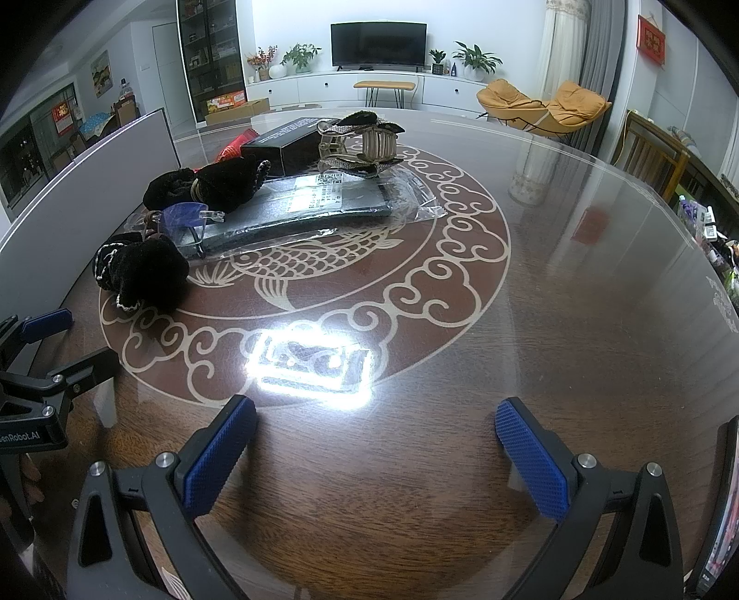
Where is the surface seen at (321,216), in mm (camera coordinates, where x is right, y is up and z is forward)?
(-35, 67, 180)

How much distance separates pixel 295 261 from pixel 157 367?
4.19 inches

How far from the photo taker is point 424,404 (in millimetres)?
117

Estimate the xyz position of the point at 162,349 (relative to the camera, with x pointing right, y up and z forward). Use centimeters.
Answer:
(-12.2, -1.9, 13.1)

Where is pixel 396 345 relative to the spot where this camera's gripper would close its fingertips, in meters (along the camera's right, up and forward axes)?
(0.010, 0.023, 0.006)

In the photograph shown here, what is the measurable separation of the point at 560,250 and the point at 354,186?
168 millimetres

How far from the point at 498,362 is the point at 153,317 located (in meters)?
0.21

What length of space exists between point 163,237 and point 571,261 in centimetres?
28.1

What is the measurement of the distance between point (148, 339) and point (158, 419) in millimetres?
55

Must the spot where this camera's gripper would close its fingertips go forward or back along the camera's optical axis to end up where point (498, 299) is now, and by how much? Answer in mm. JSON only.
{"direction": "forward", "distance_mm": 22}

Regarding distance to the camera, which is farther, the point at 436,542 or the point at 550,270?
the point at 550,270

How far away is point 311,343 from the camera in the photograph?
136 mm

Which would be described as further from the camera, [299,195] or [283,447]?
[299,195]

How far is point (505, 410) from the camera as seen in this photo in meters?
0.10

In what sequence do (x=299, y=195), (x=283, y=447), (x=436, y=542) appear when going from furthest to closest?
(x=299, y=195) > (x=283, y=447) > (x=436, y=542)

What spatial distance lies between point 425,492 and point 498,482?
0.03m

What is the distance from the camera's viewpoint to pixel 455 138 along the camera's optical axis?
318 mm

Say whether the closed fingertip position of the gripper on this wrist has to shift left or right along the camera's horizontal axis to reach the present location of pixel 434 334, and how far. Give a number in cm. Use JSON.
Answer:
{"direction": "right", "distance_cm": 2.9}

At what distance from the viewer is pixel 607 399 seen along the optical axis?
0.11m

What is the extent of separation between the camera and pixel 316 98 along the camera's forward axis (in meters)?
2.19

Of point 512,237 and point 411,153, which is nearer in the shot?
point 512,237

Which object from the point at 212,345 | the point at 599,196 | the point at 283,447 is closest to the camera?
the point at 283,447

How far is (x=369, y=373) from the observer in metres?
0.13

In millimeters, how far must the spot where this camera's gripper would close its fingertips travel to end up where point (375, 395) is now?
9

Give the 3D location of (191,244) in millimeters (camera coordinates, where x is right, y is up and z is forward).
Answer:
(-131, 51, 169)

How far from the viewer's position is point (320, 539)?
0.273 feet

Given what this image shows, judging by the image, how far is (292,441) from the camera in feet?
0.35
